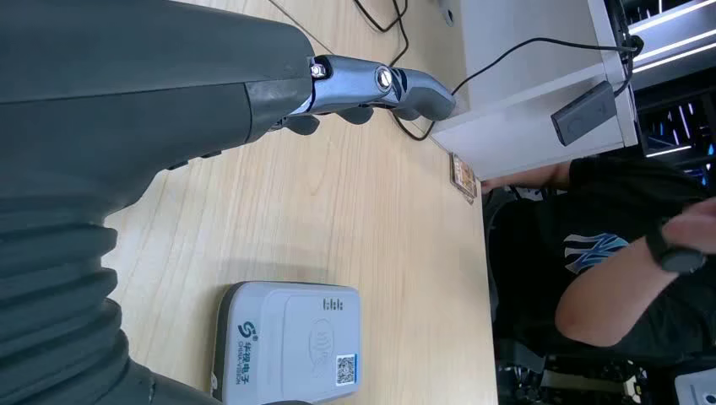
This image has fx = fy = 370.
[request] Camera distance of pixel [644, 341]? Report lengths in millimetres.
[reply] approx. 585 millimetres
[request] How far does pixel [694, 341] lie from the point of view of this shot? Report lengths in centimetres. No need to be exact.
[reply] approx. 57 centimetres
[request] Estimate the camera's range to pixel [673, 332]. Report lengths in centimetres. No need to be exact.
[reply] approx. 58 centimetres
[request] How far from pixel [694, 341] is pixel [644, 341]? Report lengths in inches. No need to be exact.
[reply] approx. 3 inches
